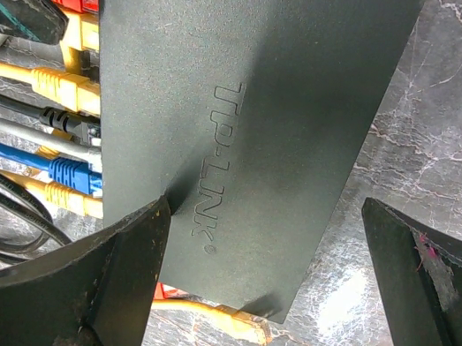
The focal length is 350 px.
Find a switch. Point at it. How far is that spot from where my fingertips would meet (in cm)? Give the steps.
Where the fingertips would meet: pixel (266, 208), depth ≈ 14.9 cm
Switch: pixel (246, 106), depth ≈ 12.2 cm
Forward = object depth − fingertip depth = 12.2 − 14.9 = -2.7 cm
Right of the fingertips ≈ -0.7 cm
Down from the fingertips ≈ -4.0 cm
Total distance = √(forward² + right² + down²) = √((-2.7)² + (-0.7)² + (-4.0)²) = 4.9 cm
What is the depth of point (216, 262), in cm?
16.4
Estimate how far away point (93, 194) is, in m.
0.171
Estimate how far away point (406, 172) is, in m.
0.150
